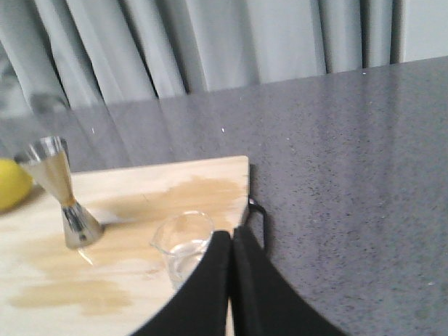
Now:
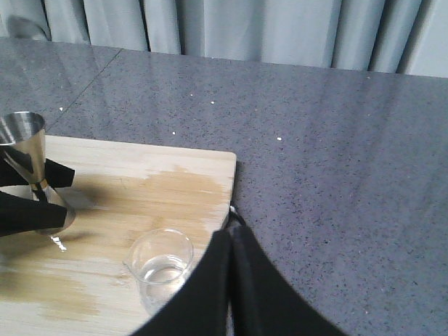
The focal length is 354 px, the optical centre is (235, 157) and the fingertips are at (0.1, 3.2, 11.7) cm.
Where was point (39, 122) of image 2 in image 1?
[61, 144]
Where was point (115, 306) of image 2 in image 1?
[147, 296]
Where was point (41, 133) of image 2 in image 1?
[63, 150]
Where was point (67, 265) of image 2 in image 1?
[100, 269]
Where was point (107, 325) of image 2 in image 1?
[141, 313]
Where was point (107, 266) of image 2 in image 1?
[137, 265]
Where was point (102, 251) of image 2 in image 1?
[131, 253]
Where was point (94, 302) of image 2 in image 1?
[127, 296]
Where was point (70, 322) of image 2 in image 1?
[105, 315]
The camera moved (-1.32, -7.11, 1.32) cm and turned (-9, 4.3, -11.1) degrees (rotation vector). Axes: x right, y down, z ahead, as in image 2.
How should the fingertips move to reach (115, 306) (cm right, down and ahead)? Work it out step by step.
Match in image 1: (147, 296)
Lens distortion: small
Corrected for the turn = (147, 296) rotated by (9, -4.3, 11.1) degrees = (103, 217)
Disparity in y = 217 − 306 = -89 px
Pixels from centre = 217 − 157 = 60 px
Depth = (focal length × move down − pixels from centre × move ahead) / disparity = (354 × (-7.11) − 60 × 1.32) / (-89) = (-2516.94 − 79.2) / (-89) = -2596.14 / (-89) = 29.2 cm
Right of the camera ≈ -9.7 cm
Down from the camera ≈ 12.1 cm
Offset = (right, down, depth) − fingertips = (-9.7, 12.1, 29.2) − (0.1, 3.2, 11.7) = (-9.8, 8.9, 17.5) cm
Is that point where the fingertips would close? no
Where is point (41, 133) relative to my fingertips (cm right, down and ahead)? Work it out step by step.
Match in image 1: (63, 150)
Lens distortion: small
Corrected for the turn = (63, 150) rotated by (9, -4.3, 11.1) degrees = (35, 54)
Disparity in y = 54 − 133 = -79 px
Pixels from centre = 54 − 157 = -103 px
Depth = (focal length × move down − pixels from centre × move ahead) / disparity = (354 × (-7.11) − (-103) × 1.32) / (-79) = (-2516.94 − (-135.96)) / (-79) = -2380.98 / (-79) = 30.1 cm
Right of the camera ≈ -16.3 cm
Down from the camera ≈ -2.1 cm
Offset = (right, down, depth) − fingertips = (-16.3, -2.1, 30.1) − (0.1, 3.2, 11.7) = (-16.4, -5.3, 18.4) cm
Is that point where the fingertips would close? no
